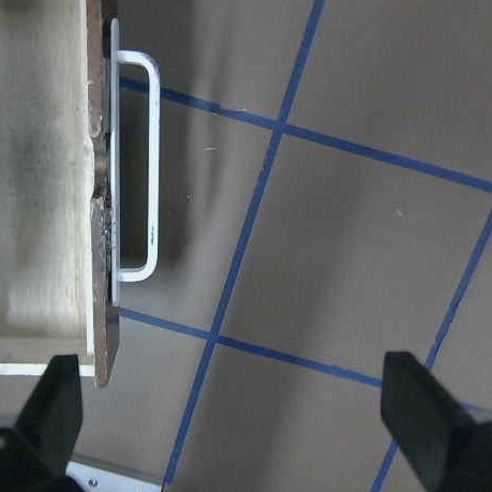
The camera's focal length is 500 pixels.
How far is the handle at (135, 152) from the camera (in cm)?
35.7
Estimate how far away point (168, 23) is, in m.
0.484
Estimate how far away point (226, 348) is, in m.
0.560
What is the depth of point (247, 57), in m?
0.488
